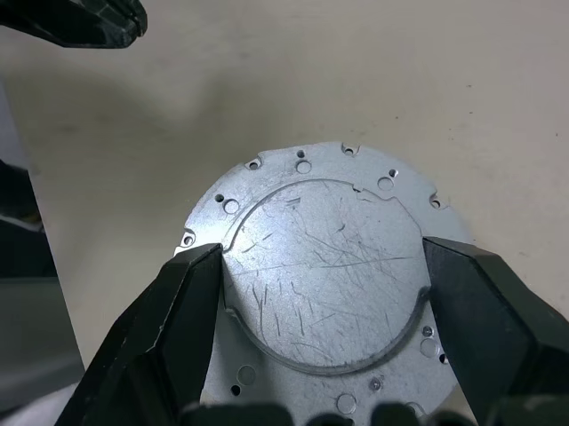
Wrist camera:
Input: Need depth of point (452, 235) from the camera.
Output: ~9.9 cm.
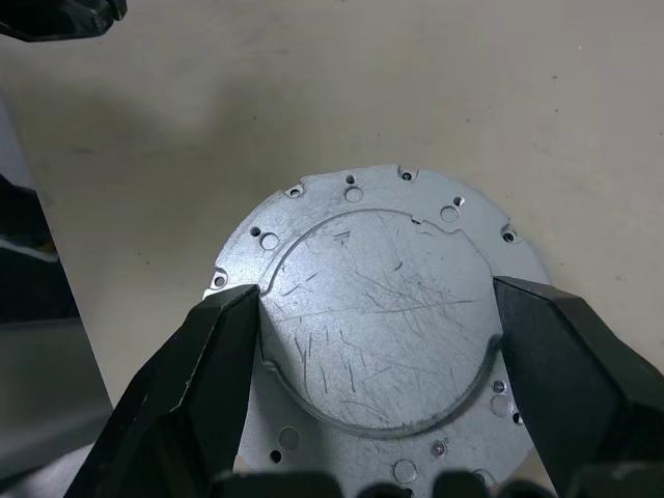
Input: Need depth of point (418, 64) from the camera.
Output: ~16.1 cm.
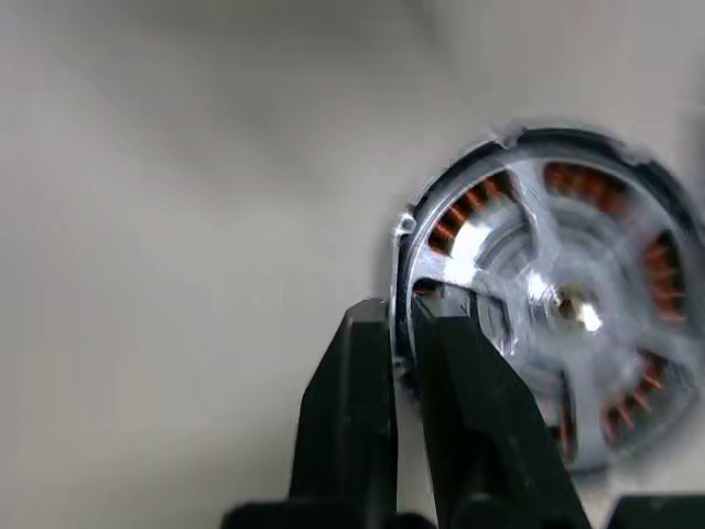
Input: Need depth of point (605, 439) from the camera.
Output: ~10.5 cm.
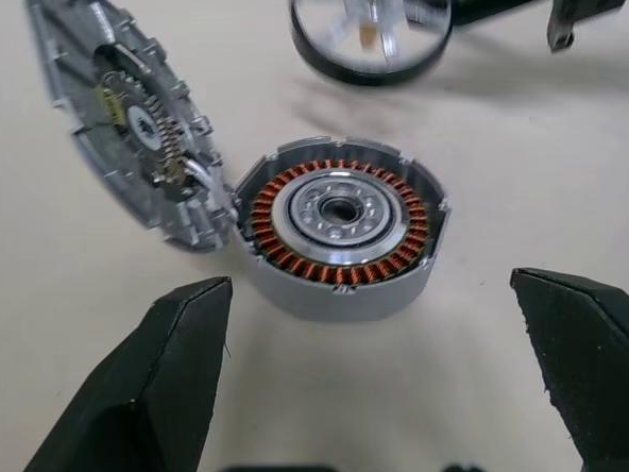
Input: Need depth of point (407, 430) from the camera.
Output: ~13.6 cm.
